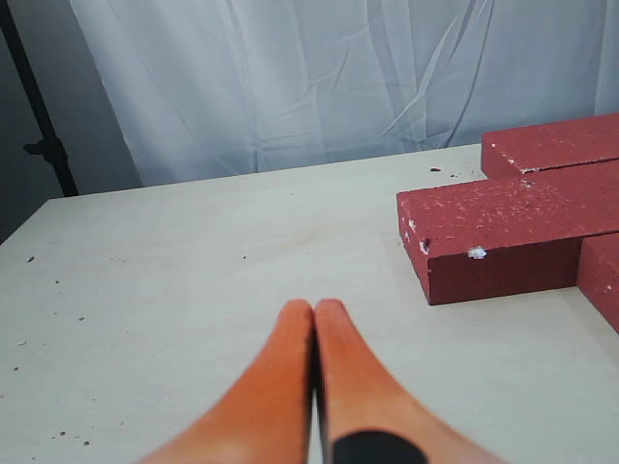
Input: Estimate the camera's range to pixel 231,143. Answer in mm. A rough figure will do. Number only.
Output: 717
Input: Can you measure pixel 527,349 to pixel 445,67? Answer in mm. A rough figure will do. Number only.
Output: 438
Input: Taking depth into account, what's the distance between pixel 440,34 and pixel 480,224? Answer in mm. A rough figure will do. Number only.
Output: 344
